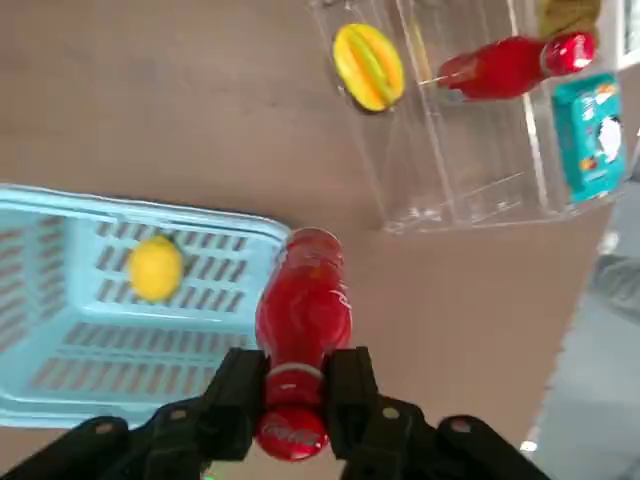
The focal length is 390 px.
depth of pixel column 29, row 193
Options: 32.0 cm | 71.8 cm | 47.9 cm
Answer: 32.0 cm
Which is the closer of the two, pixel column 471, row 412 or pixel column 33, row 407?
Options: pixel column 33, row 407 | pixel column 471, row 412
Answer: pixel column 33, row 407
How distant is pixel column 29, row 193 from pixel column 171, row 329?
Options: 13.3 cm | 27.2 cm
Answer: 27.2 cm
Which object, pixel column 224, row 382 or pixel column 171, row 329, has more distance to the camera?
Options: pixel column 224, row 382 | pixel column 171, row 329
Answer: pixel column 171, row 329
Find the distance between pixel column 223, row 184 and the camera.
Options: 121.7 cm | 51.2 cm | 78.9 cm
Answer: 51.2 cm
distance from camera to pixel column 319, row 97?
Options: 49.8 cm | 105.6 cm
Answer: 49.8 cm
